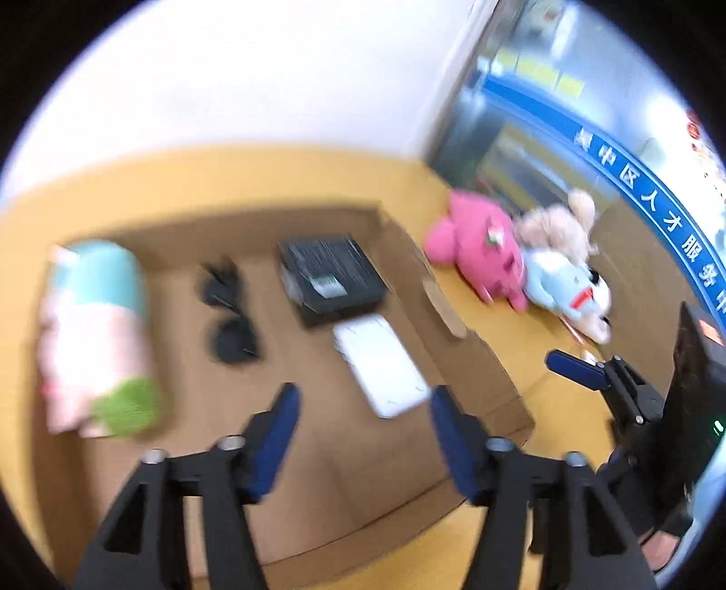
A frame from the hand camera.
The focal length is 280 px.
How far is the surface at column 175, row 451 from where the picture was taken, in inches? Round it.
Answer: 7
How far is the surface at column 437, row 96 from me, looking through this camera, in inches? Round it.
Answer: 28
Now find how far the surface at column 500, row 456 is from the surface at column 283, row 107. Measure in inches. Round it.
Answer: 32
How much extra depth does the surface at column 351, row 82 have over the surface at column 311, row 227, in inches? Round it.
Answer: 8
Let me know the depth of the surface at column 500, row 456. Measure in inches. Round it.
Answer: 3
